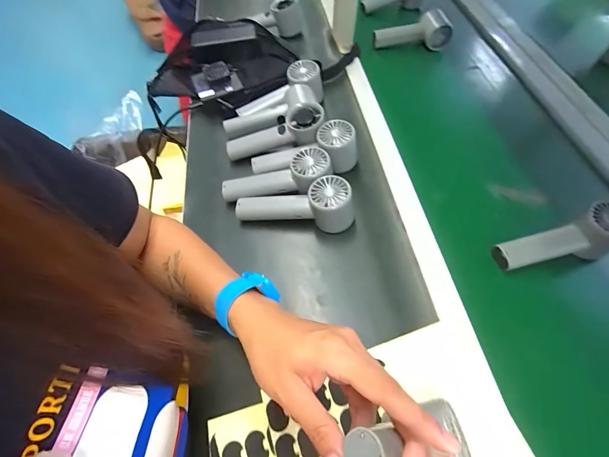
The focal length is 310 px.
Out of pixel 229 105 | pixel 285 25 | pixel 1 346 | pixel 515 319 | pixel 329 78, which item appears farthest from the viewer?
pixel 285 25

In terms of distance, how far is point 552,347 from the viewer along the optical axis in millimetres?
373

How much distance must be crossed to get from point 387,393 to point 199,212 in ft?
1.279

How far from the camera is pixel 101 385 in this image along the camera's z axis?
7.19 inches

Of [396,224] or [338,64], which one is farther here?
[338,64]

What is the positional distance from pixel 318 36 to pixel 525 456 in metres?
0.794

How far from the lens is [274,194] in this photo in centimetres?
43.2

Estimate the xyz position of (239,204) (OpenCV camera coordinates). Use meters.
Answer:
(-0.089, -0.033, 0.424)

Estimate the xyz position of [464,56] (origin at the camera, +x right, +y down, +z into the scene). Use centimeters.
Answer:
(33.9, -36.3, 62.9)

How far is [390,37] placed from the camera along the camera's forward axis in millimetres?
626

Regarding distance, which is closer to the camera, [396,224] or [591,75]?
[396,224]

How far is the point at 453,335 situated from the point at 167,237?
0.326m

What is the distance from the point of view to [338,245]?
16.22 inches

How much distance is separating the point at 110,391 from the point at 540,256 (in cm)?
44.8

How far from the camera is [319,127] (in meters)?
0.442

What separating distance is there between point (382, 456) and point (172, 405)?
0.146m

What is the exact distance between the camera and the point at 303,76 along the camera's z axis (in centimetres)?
51.0

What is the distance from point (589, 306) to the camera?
364mm

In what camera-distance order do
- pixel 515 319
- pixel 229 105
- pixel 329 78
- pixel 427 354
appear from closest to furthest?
pixel 427 354 → pixel 515 319 → pixel 229 105 → pixel 329 78

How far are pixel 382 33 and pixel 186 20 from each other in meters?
0.867

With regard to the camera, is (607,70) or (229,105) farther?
(607,70)

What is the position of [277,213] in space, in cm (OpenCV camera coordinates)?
(-3.6, -2.1, 41.6)

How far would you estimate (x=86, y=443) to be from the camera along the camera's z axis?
174 millimetres
